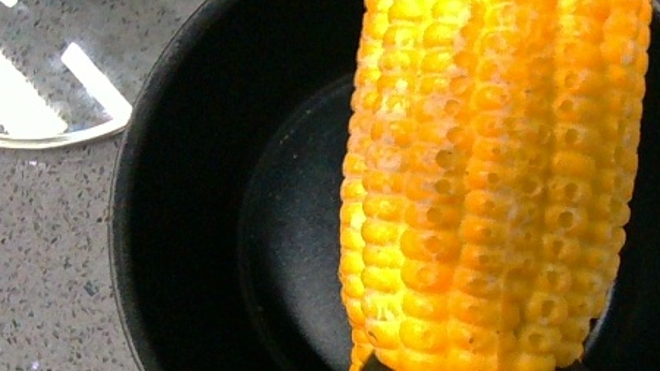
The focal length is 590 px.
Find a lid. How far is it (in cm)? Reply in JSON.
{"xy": [56, 21], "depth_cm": 24.2}
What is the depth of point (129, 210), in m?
0.149
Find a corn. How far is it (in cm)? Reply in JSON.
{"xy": [493, 157], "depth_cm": 8.2}
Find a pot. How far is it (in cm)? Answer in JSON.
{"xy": [225, 241], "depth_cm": 21.4}
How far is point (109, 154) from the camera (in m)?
0.237
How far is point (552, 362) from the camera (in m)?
0.085
